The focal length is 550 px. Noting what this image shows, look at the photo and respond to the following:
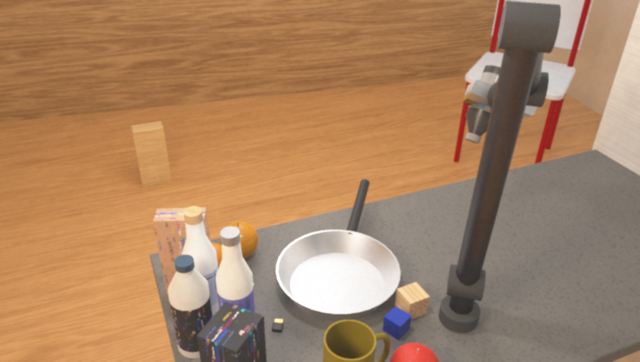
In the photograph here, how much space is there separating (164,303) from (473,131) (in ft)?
2.26

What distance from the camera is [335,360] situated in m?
0.81

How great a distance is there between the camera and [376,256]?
44.56 inches

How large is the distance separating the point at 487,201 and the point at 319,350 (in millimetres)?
389

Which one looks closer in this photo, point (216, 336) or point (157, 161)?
point (216, 336)

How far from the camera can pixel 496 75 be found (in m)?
1.08

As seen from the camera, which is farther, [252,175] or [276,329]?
[252,175]

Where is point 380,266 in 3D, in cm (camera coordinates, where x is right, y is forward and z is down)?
(12.4, 111.9, 17.4)

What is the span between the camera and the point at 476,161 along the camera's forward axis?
2.80m

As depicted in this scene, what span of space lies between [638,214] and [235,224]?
37.30 inches

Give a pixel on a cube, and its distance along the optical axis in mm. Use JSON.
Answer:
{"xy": [397, 323], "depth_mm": 962}

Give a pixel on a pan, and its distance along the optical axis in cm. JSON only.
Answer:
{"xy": [339, 270], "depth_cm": 112.1}

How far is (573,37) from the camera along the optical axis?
2.61m

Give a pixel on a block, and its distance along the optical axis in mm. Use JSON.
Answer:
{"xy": [412, 300], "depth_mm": 998}

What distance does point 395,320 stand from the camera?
96.7cm

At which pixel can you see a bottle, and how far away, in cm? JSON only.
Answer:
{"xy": [189, 305], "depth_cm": 86.8}

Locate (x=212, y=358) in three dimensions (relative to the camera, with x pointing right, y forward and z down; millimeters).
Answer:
(-160, 820, 265)

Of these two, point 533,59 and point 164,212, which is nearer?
point 533,59

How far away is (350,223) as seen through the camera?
1182mm

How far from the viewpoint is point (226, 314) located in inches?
33.21

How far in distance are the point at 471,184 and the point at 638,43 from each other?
1.794ft
